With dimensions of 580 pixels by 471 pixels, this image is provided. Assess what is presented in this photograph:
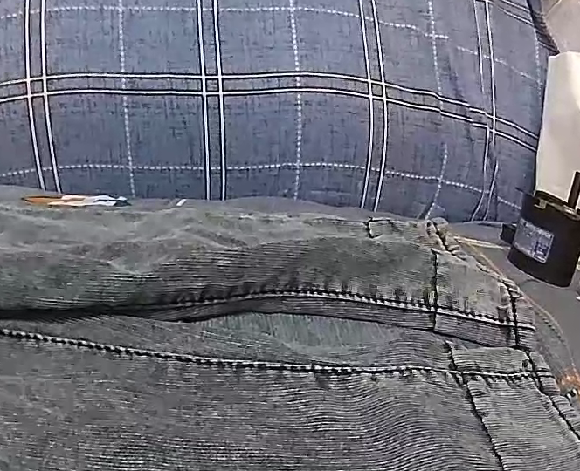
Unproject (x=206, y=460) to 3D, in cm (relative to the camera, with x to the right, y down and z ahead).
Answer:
(-2.8, 7.9, 17.5)

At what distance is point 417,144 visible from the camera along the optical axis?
0.542 m

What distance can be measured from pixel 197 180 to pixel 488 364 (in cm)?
32.8

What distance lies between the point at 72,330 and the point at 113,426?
0.063 m

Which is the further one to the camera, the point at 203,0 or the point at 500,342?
the point at 203,0

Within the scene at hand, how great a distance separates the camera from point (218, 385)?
21.2cm

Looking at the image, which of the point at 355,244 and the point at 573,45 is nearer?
the point at 355,244

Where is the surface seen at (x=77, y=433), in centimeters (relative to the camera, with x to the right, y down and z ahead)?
(-7.6, 7.1, 17.3)

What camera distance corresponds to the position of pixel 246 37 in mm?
484

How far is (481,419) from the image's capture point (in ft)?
0.715

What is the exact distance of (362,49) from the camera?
20.20 inches

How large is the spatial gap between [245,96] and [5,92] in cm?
22.0

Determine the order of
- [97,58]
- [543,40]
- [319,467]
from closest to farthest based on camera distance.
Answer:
[319,467]
[97,58]
[543,40]

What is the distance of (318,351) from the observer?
0.794 feet

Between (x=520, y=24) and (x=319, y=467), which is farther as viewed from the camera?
(x=520, y=24)

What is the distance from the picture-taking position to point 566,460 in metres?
0.202

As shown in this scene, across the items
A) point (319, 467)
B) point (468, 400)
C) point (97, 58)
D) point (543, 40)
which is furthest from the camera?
point (543, 40)

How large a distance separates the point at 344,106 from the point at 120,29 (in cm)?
22.0

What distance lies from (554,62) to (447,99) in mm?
149

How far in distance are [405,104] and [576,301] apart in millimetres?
253

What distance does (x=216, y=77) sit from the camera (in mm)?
483

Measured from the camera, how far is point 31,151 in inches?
17.92

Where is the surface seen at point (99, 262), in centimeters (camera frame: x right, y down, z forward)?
(-8.7, 1.1, 23.6)
